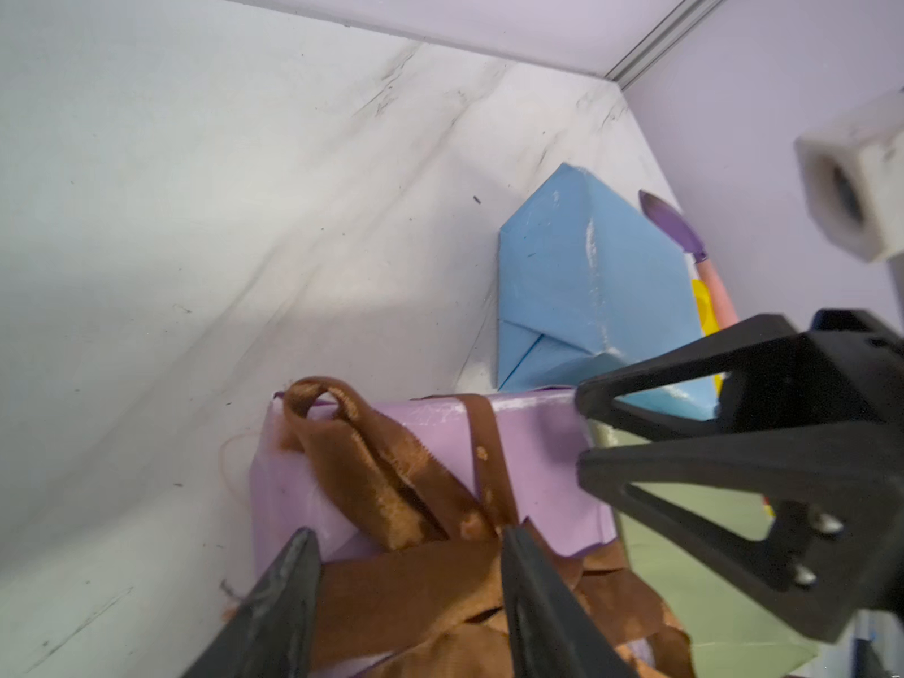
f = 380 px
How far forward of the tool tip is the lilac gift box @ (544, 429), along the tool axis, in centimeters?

6.2

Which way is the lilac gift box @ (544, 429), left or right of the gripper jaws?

right

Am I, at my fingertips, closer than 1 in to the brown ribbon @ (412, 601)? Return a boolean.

True

